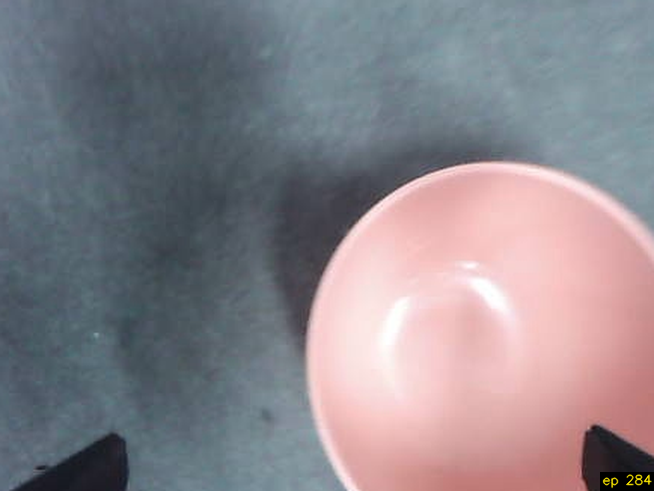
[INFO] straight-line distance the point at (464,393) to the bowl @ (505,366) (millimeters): 18
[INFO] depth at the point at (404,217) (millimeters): 213
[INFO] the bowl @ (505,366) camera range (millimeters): 248
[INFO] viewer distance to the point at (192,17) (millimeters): 265
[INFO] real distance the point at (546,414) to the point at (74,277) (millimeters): 173
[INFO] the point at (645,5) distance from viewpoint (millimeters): 294
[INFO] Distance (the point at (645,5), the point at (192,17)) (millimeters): 189
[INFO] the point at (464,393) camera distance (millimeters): 246
